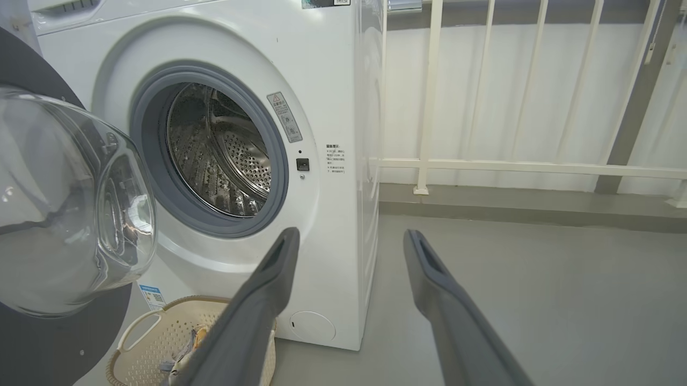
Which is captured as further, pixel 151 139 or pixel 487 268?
pixel 487 268

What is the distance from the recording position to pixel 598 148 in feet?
3.464

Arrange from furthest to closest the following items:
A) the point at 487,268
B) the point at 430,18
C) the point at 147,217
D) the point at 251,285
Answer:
the point at 430,18 → the point at 487,268 → the point at 147,217 → the point at 251,285

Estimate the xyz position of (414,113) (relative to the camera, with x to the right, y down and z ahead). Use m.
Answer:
(0.309, -0.341, 1.134)

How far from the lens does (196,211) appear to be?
1.822 feet

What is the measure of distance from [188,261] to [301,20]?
51.8cm

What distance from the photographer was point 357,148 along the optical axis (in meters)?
0.403

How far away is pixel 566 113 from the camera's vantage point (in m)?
1.027

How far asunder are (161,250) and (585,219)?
142.5cm

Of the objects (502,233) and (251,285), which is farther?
(502,233)

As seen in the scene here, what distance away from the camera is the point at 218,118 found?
720mm

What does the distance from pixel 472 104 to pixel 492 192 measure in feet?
1.385

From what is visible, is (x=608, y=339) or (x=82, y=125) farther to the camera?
(x=608, y=339)

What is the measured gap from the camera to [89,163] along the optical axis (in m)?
0.319

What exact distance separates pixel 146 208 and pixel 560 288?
1.007 metres

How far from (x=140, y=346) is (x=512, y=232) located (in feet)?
3.911

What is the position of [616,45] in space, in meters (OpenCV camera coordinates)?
(1.007, -0.543, 0.912)

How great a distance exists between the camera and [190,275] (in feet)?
1.920

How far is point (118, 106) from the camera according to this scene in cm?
46.0

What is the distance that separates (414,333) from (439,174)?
839 millimetres

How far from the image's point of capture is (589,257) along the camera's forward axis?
2.811 ft

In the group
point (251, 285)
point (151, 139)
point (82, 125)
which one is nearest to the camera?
point (251, 285)

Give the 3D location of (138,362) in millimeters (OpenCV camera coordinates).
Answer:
(-395, 329, 495)
